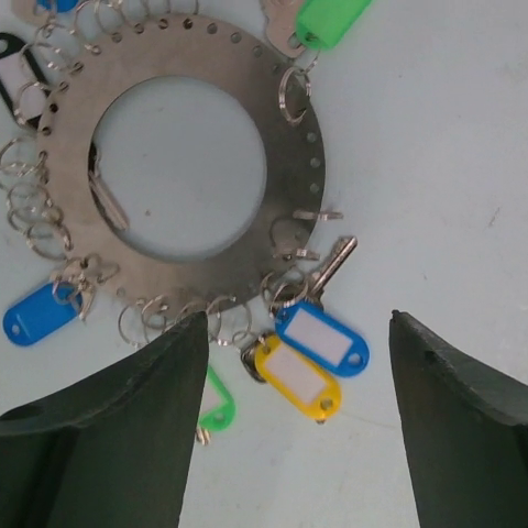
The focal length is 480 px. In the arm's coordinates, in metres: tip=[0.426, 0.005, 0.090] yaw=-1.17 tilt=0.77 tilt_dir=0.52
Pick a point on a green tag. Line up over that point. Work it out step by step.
Green tag: at (318, 21)
Where the gripper would land: (318, 288)
Gap right in the image ~ 0.001 m
Gap up in the image ~ 0.118 m
Image right, in the arm's axes = (cos(yaw), sin(yaw)) = (cos(-1.17), sin(-1.17)) = (0.390, -0.921)
Image up, in the arm's axes = (-sin(yaw), cos(yaw)) = (0.921, 0.390)
Move = gap right * image right + gap up * image up = 0.001 * (0.390, -0.921) + 0.118 * (0.921, 0.390) = (0.109, 0.045) m
Goal = tip + move = (0.426, 0.005) + (0.109, 0.045) = (0.535, 0.050) m
Length of the move = sqrt(0.109**2 + 0.045**2) = 0.118 m
Already lined up (within 0.02 m)? 0.118 >= 0.02, so no
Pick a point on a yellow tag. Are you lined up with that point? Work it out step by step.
Yellow tag: at (288, 371)
Where the gripper would land: (318, 288)
Gap right in the image ~ -0.015 m
Gap up in the image ~ -0.039 m
Image right, in the arm's axes = (cos(yaw), sin(yaw)) = (cos(-1.17), sin(-1.17)) = (0.390, -0.921)
Image up, in the arm's axes = (-sin(yaw), cos(yaw)) = (0.921, 0.390)
Move = gap right * image right + gap up * image up = -0.015 * (0.390, -0.921) + (-0.039) * (0.921, 0.390) = (-0.042, -0.001) m
Goal = tip + move = (0.426, 0.005) + (-0.042, -0.001) = (0.384, 0.004) m
Length of the move = sqrt((-0.042)**2 + (-0.001)**2) = 0.042 m
Lined up (within 0.02 m)? 0.042 >= 0.02, so no
